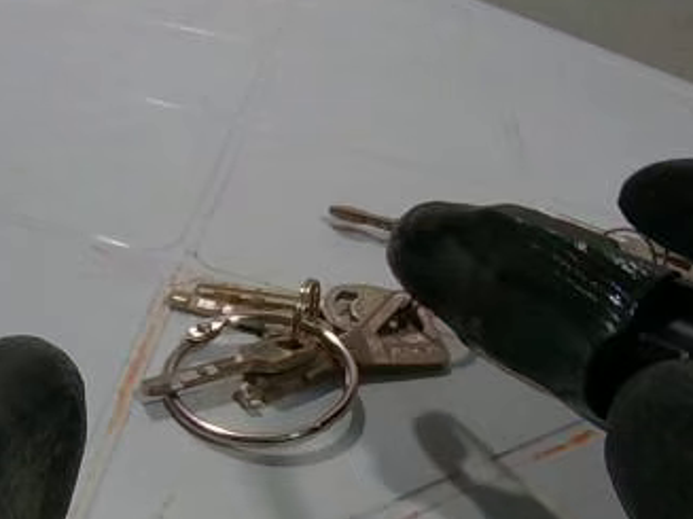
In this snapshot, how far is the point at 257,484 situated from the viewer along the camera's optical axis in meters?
0.15

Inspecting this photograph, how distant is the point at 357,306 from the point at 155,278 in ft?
0.16

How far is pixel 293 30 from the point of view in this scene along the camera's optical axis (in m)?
0.44

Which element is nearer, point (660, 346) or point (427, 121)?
point (660, 346)

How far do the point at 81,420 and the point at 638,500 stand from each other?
64mm

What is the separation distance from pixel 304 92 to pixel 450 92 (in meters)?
0.07

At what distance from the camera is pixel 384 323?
20.5 centimetres

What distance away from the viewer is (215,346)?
188 mm

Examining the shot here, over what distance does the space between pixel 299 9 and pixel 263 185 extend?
0.820ft

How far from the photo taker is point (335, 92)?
14.24 inches

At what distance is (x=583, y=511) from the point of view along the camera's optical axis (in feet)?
0.54

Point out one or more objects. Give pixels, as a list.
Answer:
- ring (263, 367)

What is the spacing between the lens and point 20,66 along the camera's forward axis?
331 millimetres

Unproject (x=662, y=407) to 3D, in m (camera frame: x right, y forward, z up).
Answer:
(0.034, 0.095, -0.016)

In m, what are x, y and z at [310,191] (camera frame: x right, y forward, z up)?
(-0.011, 0.267, 0.020)

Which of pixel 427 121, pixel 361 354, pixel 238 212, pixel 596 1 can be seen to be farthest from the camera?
pixel 596 1

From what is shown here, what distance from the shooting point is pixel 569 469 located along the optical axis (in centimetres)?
17.5

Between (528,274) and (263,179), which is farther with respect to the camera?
(263,179)
